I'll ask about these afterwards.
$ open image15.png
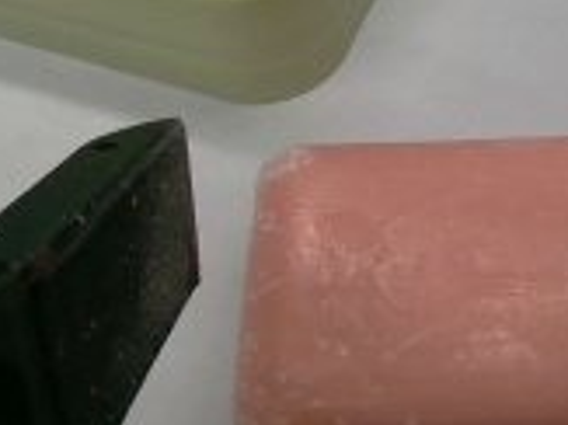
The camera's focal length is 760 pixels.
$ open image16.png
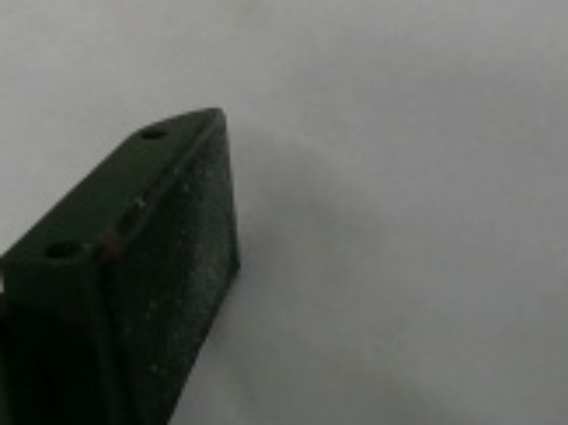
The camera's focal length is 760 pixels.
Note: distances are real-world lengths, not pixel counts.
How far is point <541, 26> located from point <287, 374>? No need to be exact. roughly 6 cm
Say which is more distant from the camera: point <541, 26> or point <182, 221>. point <541, 26>
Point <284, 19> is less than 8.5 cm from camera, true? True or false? false
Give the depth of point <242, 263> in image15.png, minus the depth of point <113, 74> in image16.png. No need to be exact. 3 cm
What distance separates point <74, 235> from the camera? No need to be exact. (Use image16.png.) roughly 7 cm
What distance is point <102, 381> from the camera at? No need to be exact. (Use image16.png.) roughly 7 cm
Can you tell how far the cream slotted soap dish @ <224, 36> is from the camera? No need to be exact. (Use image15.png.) roughly 16 cm
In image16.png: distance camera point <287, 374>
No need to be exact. roughly 10 cm
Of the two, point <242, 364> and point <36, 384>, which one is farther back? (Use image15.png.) point <242, 364>
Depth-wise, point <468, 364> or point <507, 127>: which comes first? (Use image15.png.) point <468, 364>
